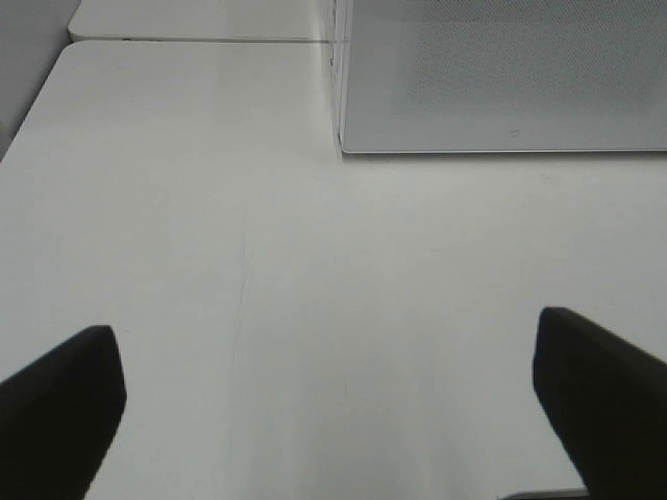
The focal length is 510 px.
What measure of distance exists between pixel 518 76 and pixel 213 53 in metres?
0.405

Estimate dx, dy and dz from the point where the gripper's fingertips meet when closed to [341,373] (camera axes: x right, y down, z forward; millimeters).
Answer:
(7, 79, 268)

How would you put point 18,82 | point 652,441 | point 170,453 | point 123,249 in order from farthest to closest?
point 18,82 > point 123,249 > point 170,453 > point 652,441

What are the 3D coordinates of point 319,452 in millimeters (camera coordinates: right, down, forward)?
(-8, 152, 350)

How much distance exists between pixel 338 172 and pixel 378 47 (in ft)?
0.457

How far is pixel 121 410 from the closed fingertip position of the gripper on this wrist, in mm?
50

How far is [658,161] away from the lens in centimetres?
56.4

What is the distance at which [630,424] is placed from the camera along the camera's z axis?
8.9cm

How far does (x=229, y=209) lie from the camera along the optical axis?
0.500 meters

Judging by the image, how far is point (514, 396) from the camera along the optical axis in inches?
15.03

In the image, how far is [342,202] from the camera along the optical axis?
51.1 centimetres

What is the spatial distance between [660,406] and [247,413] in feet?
1.064

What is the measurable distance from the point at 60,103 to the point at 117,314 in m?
0.321

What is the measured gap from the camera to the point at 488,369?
0.395 metres

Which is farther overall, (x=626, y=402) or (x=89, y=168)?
(x=89, y=168)

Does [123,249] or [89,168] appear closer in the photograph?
[123,249]

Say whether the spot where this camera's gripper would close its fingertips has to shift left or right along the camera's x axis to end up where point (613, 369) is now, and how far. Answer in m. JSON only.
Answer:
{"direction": "right", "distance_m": 0.050}

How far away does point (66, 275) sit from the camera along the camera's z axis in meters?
0.443

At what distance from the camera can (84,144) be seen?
0.560m

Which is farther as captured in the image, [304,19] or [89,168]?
[304,19]

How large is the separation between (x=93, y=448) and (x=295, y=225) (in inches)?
15.16

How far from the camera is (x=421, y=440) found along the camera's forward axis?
35.8 centimetres

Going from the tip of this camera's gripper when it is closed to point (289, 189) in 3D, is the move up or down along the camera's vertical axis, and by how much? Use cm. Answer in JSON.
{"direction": "up", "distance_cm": 7.1}

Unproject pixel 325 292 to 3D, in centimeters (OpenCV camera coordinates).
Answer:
(-0.5, 5.5, 43.9)

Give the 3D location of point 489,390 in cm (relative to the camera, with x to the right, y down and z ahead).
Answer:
(11.7, 12.1, 38.4)

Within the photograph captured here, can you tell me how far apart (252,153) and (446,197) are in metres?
0.211

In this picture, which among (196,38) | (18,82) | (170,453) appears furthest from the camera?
(196,38)
